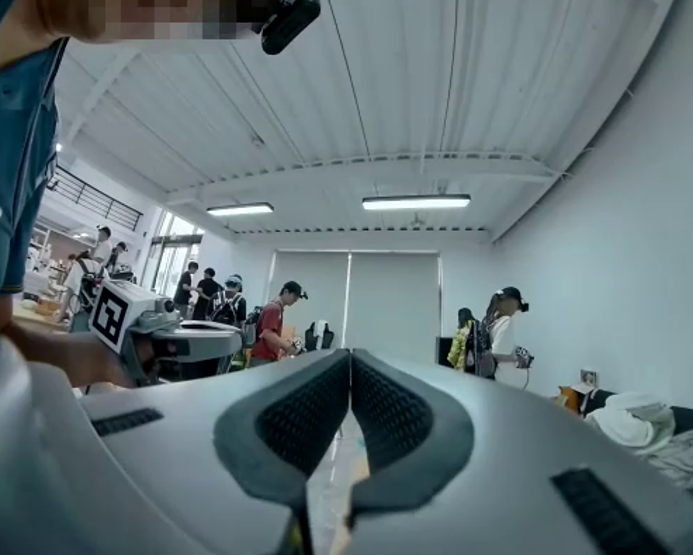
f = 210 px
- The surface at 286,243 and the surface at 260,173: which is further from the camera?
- the surface at 286,243
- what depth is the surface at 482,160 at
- approximately 1.62 m
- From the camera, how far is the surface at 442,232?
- approximately 3.45 m
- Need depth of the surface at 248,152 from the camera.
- approximately 1.88 m
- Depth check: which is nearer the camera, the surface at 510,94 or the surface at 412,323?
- the surface at 510,94
